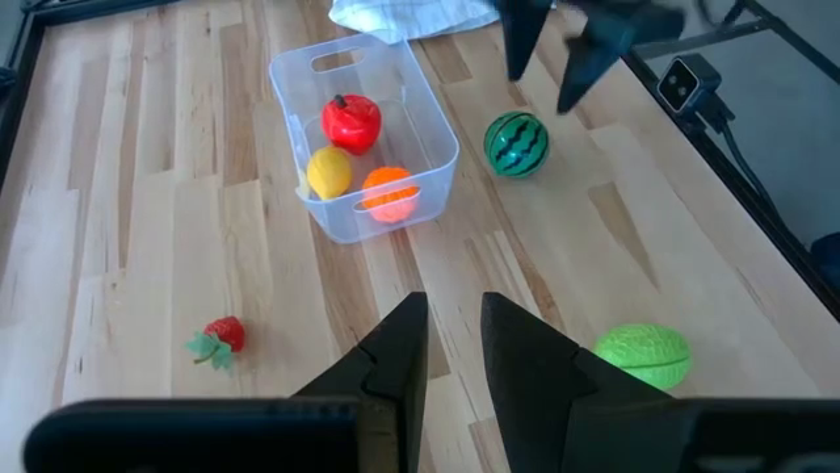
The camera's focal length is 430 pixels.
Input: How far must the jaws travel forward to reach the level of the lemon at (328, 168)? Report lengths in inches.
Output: That'd be 11.4 in.
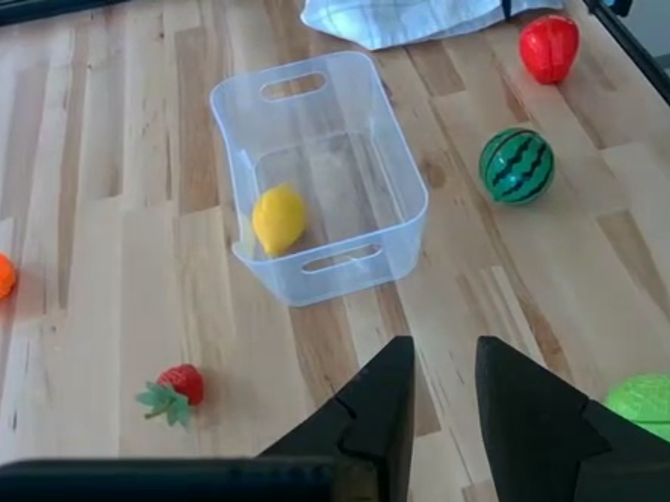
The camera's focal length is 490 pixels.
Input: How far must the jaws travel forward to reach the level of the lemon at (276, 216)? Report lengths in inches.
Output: That'd be 11.3 in.
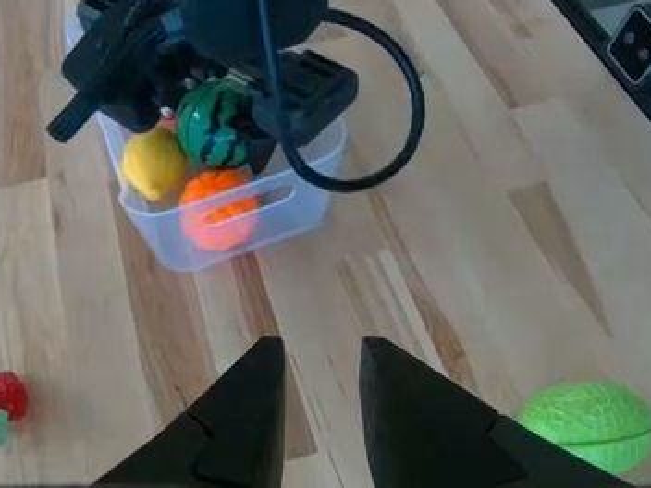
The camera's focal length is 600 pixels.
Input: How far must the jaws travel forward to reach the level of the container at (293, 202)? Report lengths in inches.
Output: That'd be 10.4 in.
